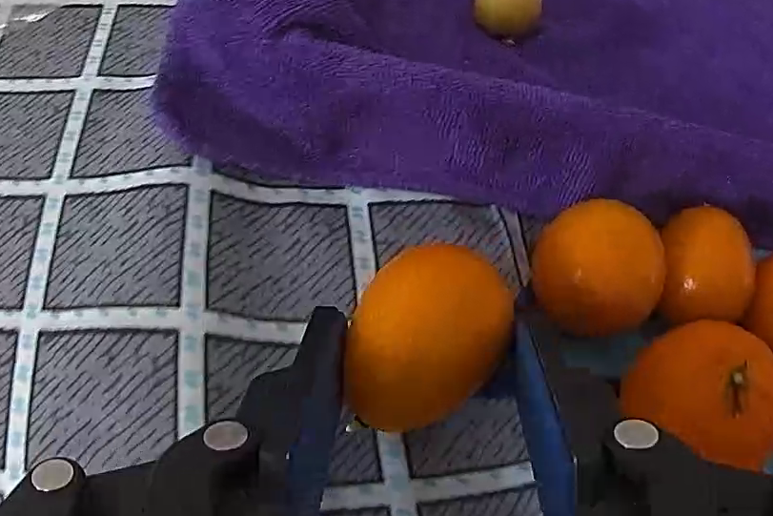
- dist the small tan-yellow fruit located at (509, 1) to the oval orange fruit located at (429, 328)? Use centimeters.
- ~13.2 cm
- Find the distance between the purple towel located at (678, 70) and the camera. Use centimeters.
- ~22.5 cm
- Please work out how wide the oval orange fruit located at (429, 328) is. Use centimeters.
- ~2.9 cm
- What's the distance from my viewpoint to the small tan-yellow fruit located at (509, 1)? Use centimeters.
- ~19.9 cm
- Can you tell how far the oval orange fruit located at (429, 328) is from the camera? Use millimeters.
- ~105 mm
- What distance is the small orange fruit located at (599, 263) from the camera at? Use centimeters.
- ~13.0 cm
